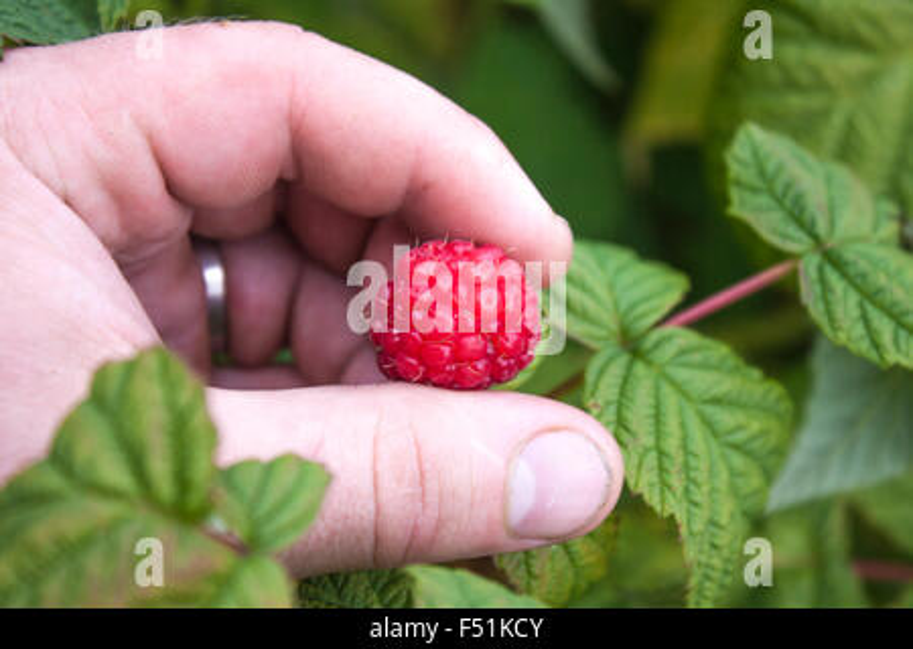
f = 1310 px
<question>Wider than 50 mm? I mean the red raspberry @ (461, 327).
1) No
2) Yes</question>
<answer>1</answer>
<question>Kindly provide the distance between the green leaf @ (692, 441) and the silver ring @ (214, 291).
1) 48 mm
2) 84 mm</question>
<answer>2</answer>
